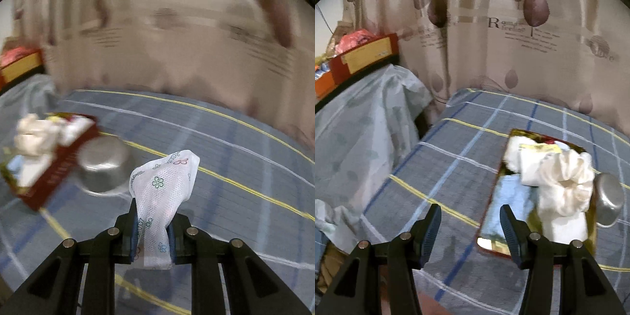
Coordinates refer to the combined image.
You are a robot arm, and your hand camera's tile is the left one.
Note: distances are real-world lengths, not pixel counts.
distance between the spot at (172, 162) and the spot at (211, 130):
26.6 cm
closer to viewer the grey plaid bed cover at (238, 169) vs the white floral-print soft packet at (161, 194):
The white floral-print soft packet
front-most of the spot at (89, 213), the spot at (211, 130):
The spot at (89, 213)
greater camera distance (the spot at (279, 144), the spot at (122, 211)):
The spot at (279, 144)
the spot at (172, 162) camera distance:
11.5 cm
the spot at (172, 114) z-depth:
38.8 cm
